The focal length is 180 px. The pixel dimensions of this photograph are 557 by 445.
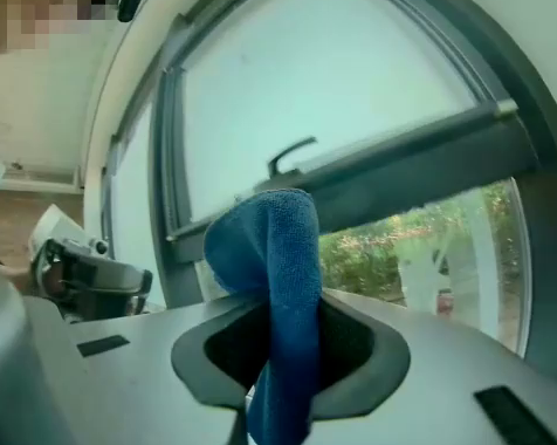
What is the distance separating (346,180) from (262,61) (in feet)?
1.421

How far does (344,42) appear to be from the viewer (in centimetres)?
25.3

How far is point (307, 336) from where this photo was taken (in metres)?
0.087

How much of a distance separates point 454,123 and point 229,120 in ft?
1.708

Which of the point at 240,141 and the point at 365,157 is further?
the point at 240,141

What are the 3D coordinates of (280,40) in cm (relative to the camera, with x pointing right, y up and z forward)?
(-0.8, 49.5, 34.2)

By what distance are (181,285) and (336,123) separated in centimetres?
65.8

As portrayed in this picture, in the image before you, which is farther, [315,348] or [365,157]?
[365,157]

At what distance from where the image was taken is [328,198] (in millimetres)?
269

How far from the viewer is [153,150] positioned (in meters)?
0.574

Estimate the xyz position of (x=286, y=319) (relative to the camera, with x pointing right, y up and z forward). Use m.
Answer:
(0.003, -0.051, 0.089)

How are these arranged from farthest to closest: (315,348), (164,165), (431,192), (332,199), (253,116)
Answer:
(164,165)
(253,116)
(332,199)
(431,192)
(315,348)

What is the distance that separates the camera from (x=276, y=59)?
0.353 metres

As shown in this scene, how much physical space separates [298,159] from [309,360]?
322mm

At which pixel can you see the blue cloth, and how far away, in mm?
(273, 248), 98 mm

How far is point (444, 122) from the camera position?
0.529 ft

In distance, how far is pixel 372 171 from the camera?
0.744 ft

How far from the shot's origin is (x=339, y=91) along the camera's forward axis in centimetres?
27.5
